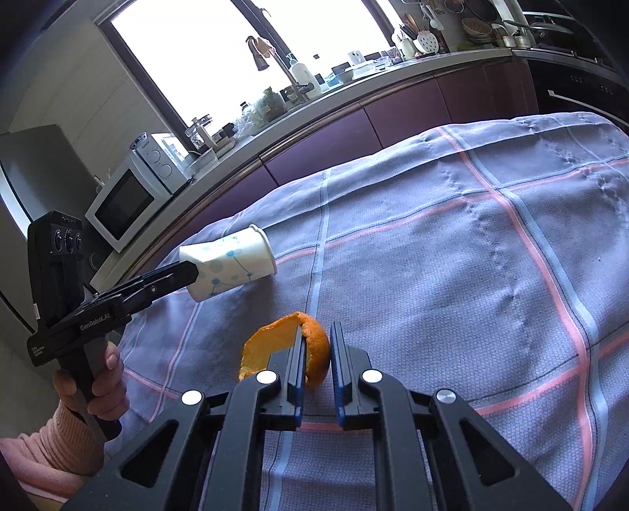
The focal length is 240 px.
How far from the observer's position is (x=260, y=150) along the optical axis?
592mm

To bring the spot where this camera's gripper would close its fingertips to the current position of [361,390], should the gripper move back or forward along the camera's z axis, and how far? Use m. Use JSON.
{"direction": "back", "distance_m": 0.055}

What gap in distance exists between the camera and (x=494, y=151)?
17.4cm

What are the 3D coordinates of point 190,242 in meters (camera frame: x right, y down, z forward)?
(-0.244, -0.058, 0.419)

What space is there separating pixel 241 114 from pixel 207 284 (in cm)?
117.1

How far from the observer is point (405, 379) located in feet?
0.353

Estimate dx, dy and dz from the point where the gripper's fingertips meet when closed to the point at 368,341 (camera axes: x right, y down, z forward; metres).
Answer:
(0.030, 0.004, 0.007)

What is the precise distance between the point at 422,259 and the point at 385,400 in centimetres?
11.4

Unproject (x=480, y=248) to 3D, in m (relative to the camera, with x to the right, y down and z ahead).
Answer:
(0.108, -0.016, 0.131)

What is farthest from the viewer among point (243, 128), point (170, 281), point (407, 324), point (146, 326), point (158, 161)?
point (243, 128)

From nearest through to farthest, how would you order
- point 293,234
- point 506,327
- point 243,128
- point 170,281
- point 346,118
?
point 506,327, point 170,281, point 293,234, point 346,118, point 243,128

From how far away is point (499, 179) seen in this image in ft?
0.510

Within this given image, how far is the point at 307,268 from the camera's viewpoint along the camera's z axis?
0.214 metres

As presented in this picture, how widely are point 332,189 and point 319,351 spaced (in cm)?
21.3

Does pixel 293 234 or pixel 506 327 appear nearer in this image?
pixel 506 327

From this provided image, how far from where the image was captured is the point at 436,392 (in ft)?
0.218

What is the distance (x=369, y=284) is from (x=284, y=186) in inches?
9.63

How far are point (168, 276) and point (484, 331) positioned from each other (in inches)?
8.28

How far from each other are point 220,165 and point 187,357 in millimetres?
548

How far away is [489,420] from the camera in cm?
7.1

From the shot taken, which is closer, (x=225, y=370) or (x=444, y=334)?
(x=444, y=334)

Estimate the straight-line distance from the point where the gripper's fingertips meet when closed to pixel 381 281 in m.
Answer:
0.063

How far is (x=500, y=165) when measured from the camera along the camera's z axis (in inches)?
6.41

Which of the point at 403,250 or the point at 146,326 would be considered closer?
the point at 403,250

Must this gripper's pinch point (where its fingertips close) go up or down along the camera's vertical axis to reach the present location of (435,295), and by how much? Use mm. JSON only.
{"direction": "up", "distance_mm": 23}

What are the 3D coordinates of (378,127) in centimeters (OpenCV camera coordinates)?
(19.3, -45.2, 63.4)

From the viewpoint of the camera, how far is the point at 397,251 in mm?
171
